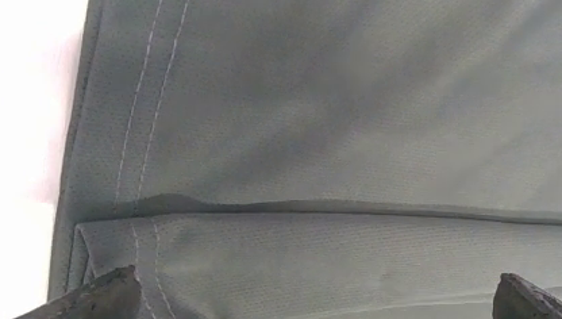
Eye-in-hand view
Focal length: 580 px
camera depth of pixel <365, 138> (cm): 18.2
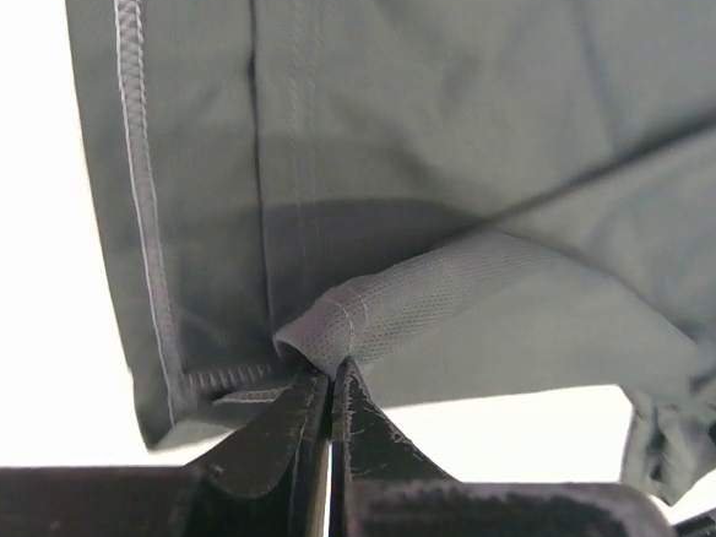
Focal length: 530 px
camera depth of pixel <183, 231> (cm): 16.9
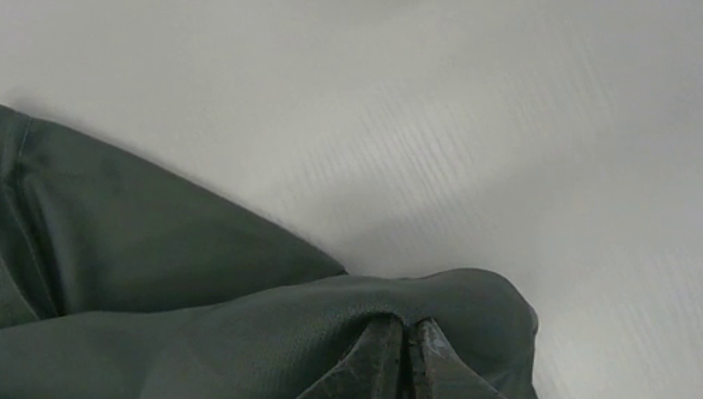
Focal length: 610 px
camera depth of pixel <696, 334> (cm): 28.9
